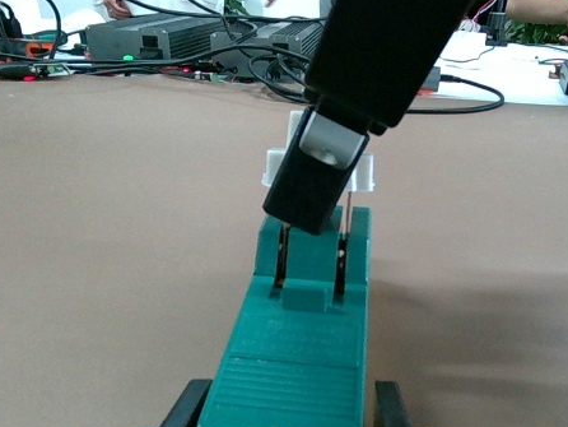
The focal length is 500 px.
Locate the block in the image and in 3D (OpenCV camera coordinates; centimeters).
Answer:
(293,366), at (0.3, 4.5, 14.3)

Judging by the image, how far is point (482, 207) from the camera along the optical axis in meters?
0.310

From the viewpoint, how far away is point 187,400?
0.468 feet

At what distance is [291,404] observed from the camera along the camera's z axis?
0.428 feet

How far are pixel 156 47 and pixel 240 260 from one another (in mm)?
520

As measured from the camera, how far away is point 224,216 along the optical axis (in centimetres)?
30.2

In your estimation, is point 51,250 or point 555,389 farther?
point 51,250

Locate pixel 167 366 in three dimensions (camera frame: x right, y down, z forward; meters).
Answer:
(-0.044, 0.058, 0.188)

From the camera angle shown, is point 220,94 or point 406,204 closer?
point 406,204

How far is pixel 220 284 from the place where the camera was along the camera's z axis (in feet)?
0.775

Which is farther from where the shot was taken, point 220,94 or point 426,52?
point 220,94

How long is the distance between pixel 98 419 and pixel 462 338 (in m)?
0.140

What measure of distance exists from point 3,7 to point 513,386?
853mm

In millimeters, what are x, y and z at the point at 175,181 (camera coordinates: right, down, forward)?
(-74, -21, 350)

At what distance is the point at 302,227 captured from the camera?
0.542 feet

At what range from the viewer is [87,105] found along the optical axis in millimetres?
532

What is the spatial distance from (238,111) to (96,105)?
14.8 centimetres

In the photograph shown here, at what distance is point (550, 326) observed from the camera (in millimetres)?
201
